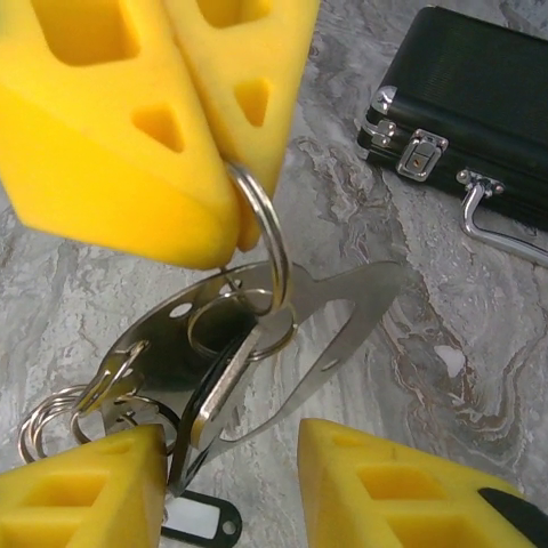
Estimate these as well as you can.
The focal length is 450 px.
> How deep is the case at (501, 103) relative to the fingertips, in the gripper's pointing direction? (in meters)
Approximately 0.300m
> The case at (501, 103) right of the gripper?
Yes
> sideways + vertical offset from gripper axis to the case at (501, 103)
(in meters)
0.214m right; 0.046m up
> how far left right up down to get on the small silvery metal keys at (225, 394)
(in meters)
0.002m left; 0.012m up
